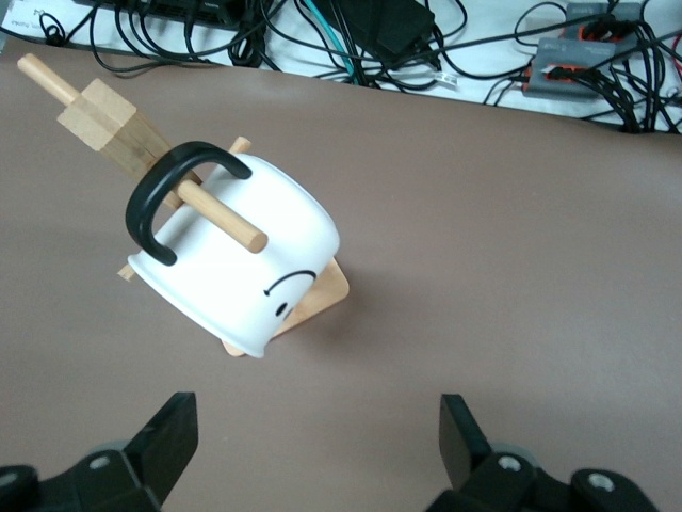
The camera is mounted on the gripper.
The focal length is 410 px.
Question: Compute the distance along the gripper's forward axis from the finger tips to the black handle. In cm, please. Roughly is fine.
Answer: Still 3 cm.

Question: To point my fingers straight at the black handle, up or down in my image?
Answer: Up, toward the black handle.

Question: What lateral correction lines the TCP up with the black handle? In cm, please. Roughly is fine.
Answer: Probably 7 cm to the left.

